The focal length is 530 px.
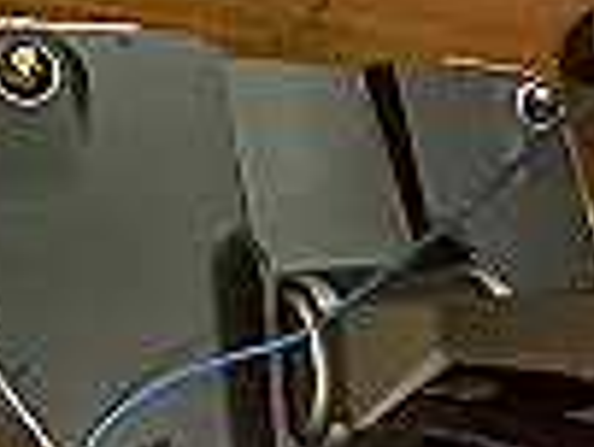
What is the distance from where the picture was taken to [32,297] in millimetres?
376

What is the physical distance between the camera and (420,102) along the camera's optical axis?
1.916 ft

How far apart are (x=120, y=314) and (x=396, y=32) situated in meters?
0.589

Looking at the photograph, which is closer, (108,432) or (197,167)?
(108,432)

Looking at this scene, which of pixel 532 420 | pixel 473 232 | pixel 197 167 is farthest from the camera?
pixel 473 232

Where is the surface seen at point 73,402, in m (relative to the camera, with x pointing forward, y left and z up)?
(0.362, 0.158, -0.126)

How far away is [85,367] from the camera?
0.373m

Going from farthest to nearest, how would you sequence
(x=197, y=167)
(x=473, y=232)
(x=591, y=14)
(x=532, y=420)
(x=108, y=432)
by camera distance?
(x=591, y=14), (x=473, y=232), (x=197, y=167), (x=108, y=432), (x=532, y=420)

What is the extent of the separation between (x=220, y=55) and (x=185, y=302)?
0.233m

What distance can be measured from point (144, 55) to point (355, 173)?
0.238 meters

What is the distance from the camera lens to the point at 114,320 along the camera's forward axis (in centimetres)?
39.1

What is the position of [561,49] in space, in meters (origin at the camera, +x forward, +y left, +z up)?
(0.977, -0.460, 0.304)

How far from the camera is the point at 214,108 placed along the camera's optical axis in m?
0.475

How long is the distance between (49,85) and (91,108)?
1.40 inches

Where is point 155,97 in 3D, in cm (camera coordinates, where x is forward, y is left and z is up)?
(45.8, 12.3, 11.0)

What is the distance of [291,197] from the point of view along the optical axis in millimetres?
516

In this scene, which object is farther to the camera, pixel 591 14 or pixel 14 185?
pixel 591 14

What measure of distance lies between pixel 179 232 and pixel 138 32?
0.614 ft

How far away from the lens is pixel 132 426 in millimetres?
370

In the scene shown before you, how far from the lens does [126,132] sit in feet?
1.442

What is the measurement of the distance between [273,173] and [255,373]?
0.199m

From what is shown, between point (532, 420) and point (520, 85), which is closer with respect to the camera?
point (532, 420)

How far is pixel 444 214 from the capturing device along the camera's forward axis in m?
0.551
